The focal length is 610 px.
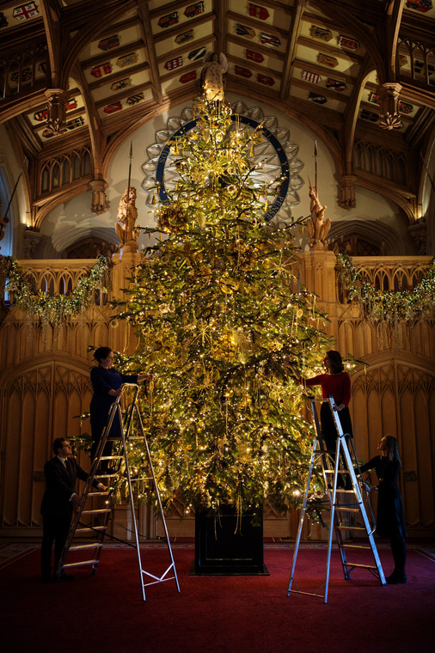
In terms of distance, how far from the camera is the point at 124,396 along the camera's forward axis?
731 centimetres

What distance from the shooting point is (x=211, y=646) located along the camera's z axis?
323 cm

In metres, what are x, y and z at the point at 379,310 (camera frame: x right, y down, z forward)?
(2.11, -0.21, 7.97)

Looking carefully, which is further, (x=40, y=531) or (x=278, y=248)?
(x=40, y=531)

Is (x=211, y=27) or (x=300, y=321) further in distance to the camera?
(x=211, y=27)

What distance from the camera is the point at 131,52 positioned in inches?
368

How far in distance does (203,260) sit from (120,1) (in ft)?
14.6

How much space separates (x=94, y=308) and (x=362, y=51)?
5.31 metres

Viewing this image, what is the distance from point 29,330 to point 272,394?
161 inches

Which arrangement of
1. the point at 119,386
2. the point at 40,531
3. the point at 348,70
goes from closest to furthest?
the point at 119,386
the point at 40,531
the point at 348,70

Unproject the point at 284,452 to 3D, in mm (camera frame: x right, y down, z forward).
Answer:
(572, 1067, 5199)

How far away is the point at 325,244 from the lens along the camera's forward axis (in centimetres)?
833

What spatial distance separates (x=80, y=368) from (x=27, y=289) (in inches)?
49.8

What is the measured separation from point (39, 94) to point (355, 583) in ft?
22.6

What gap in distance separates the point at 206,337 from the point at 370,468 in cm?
180

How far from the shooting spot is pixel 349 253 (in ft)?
34.6

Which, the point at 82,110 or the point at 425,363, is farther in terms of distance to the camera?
the point at 82,110

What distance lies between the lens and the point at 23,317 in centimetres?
827

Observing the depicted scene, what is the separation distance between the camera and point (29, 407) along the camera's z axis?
8.17 meters

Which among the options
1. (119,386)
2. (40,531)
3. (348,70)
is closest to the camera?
(119,386)

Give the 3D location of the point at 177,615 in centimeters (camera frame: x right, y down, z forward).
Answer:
(-25, 180, 381)

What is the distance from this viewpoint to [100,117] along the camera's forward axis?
10500mm

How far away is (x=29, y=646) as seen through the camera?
319 centimetres
